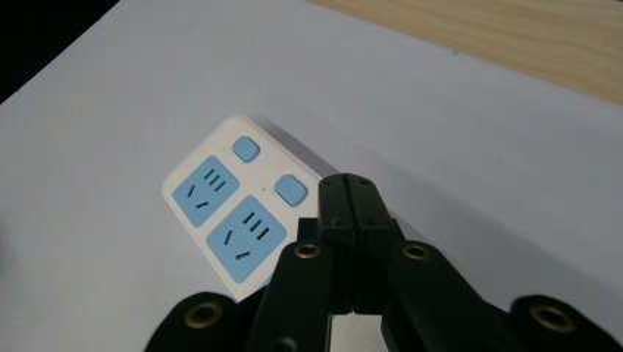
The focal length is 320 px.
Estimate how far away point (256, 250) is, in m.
0.156
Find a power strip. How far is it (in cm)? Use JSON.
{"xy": [241, 187], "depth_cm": 17.5}
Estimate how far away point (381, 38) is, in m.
0.232
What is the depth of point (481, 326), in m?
0.050
